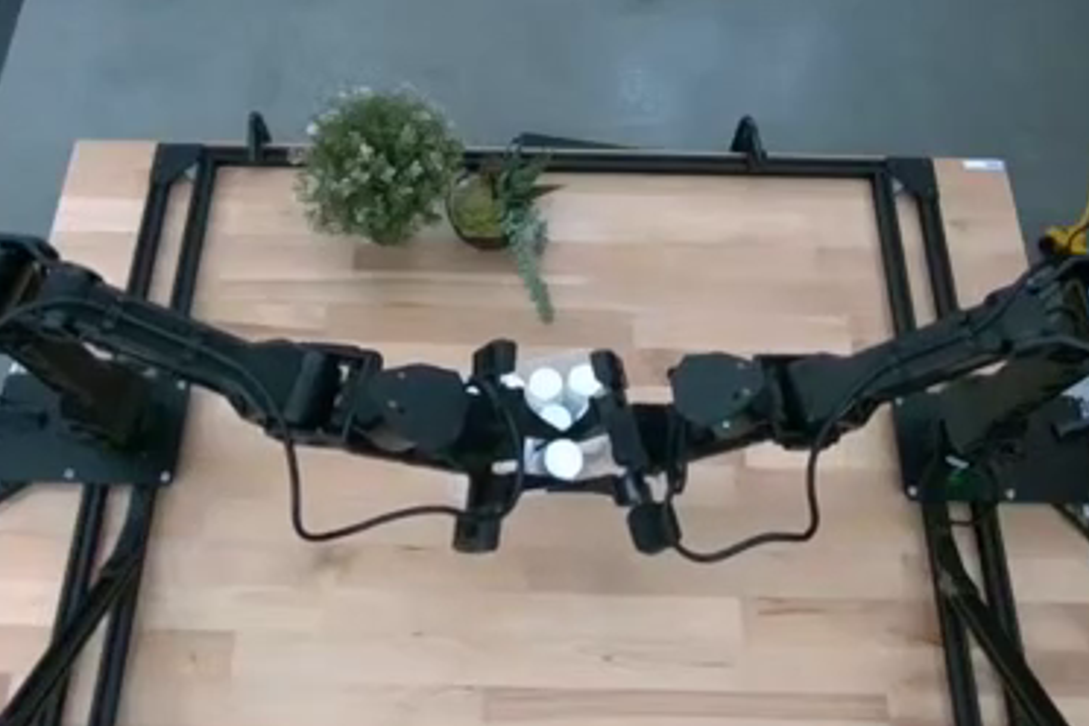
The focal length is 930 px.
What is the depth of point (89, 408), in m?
0.884
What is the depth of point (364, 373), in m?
0.731
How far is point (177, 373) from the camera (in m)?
0.703
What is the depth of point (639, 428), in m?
0.786
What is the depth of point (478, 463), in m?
0.762
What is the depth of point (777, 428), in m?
0.793
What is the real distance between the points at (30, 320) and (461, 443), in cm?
32.9
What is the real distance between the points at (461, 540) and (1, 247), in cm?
42.3
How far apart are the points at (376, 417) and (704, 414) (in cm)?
26.0
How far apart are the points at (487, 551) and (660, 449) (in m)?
0.171
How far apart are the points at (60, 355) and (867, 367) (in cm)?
68.4
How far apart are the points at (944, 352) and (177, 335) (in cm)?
58.5
